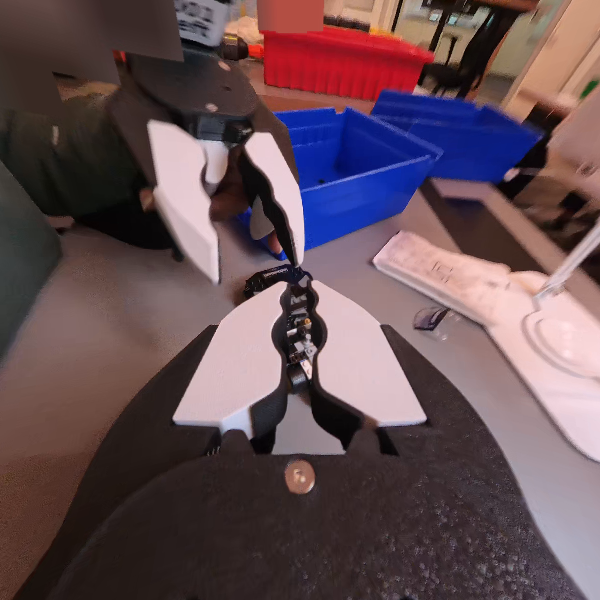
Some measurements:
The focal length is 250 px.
Taking depth into account, the white paper bag @ x=454, y=279 and the black Lego car @ x=300, y=337 are 248mm apart.
Measured from the camera, the black Lego car @ x=300, y=337 is 234mm away.
The range from the camera to the white paper bag @ x=454, y=279 is 346mm.
